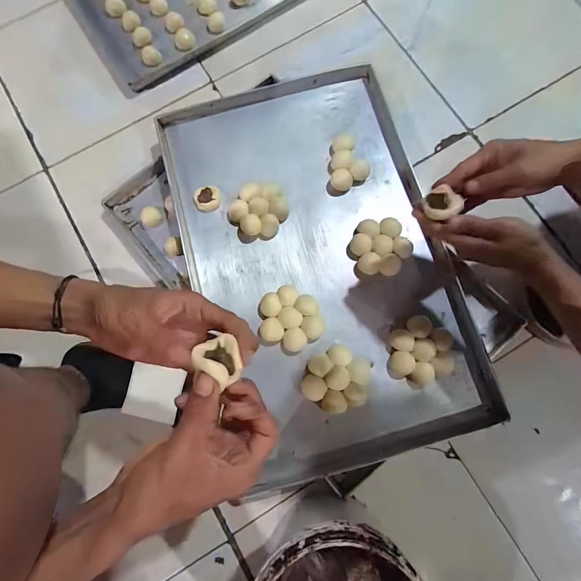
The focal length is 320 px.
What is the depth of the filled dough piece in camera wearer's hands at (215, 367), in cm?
25.2
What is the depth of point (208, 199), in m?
0.590
